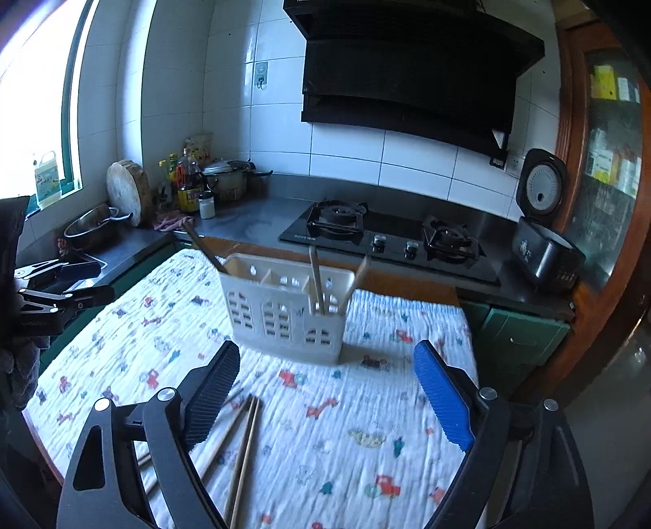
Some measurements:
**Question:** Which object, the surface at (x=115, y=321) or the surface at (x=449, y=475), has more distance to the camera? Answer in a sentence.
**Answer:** It would be the surface at (x=115, y=321).

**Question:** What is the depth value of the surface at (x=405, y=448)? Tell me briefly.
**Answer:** Roughly 26.5cm.

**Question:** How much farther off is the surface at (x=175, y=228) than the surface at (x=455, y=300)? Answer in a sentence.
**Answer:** The gap is 26.0cm.

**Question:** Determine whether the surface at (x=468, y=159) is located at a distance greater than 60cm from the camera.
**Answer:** Yes.

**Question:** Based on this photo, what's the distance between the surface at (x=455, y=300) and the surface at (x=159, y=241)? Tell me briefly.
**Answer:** Roughly 98.0cm in a straight line.

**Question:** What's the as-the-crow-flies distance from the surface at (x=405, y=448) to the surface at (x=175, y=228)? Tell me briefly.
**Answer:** Best guess: 97.2cm.

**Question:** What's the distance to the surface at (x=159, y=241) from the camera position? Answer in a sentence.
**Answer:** Its depth is about 77.7cm.

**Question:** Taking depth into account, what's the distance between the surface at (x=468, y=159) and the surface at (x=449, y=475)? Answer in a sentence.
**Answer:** It's about 112.2cm.

